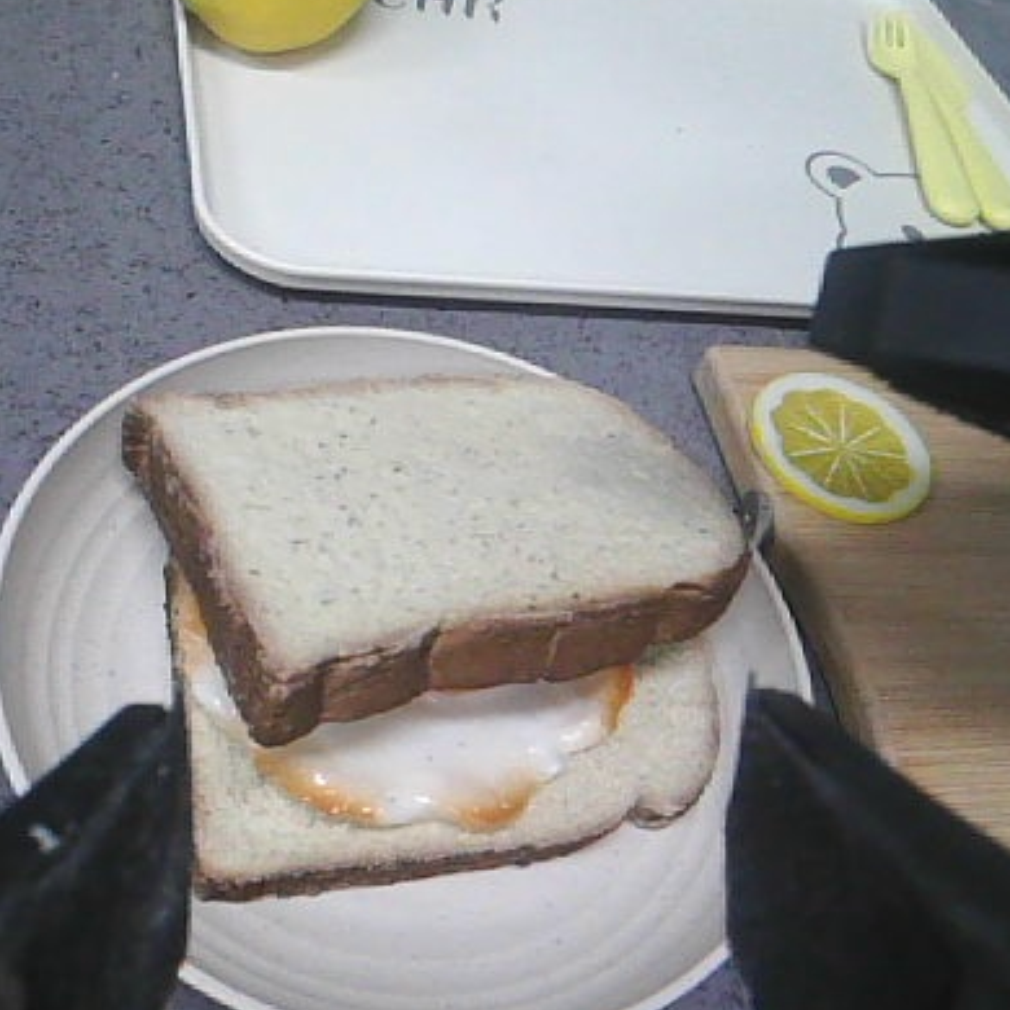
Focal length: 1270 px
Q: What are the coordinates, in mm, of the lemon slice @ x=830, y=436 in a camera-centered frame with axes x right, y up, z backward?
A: (116, 14, -394)
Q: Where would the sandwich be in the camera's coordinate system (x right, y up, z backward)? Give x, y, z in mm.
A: (-2, -22, -276)
